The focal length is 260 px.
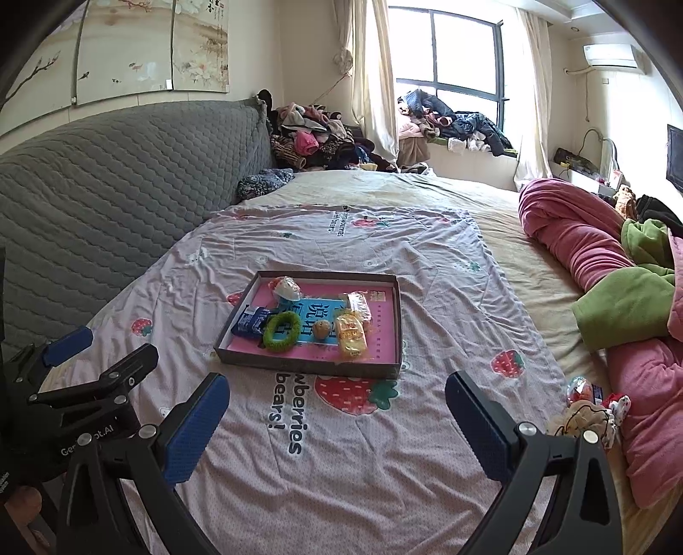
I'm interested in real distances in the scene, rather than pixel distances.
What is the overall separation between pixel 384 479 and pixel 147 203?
1.011 m

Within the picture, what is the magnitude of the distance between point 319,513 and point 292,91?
303.3cm

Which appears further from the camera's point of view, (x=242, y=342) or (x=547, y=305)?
(x=547, y=305)

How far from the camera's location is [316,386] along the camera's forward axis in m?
0.378

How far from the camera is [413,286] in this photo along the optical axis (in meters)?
0.545

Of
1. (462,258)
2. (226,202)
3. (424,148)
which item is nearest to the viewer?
(462,258)

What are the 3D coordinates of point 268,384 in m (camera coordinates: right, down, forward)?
(-0.111, 0.134, 0.385)

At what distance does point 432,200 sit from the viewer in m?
1.075

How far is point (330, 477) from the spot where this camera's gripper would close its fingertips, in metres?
0.214

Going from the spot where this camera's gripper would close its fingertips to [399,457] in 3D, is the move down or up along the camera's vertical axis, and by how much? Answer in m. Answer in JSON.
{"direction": "down", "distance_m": 0.156}

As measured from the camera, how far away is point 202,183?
3.201 feet

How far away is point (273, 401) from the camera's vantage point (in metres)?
0.359

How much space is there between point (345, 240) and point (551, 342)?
1.885 ft

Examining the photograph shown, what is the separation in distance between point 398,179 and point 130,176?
1.328 metres

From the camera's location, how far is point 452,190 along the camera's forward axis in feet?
3.937

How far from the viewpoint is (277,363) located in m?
0.393

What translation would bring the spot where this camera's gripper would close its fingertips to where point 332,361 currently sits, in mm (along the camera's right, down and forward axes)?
(-11, 55, 246)

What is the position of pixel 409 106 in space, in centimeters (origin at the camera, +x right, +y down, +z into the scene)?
(75.2, -205.5, 218.6)

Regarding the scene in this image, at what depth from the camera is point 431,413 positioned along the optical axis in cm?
32.2

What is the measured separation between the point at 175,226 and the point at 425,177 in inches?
54.42

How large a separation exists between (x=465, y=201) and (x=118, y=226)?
1.408 m

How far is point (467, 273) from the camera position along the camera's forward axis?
0.582 m

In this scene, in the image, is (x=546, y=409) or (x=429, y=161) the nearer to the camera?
(x=546, y=409)

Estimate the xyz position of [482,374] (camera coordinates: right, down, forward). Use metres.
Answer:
(0.228, 0.120, 0.361)

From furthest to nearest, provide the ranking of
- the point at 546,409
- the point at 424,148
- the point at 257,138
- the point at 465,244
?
the point at 424,148 > the point at 257,138 > the point at 465,244 > the point at 546,409

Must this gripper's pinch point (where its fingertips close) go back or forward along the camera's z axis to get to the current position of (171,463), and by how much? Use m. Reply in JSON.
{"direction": "back", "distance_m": 0.072}

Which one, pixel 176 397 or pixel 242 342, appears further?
pixel 242 342
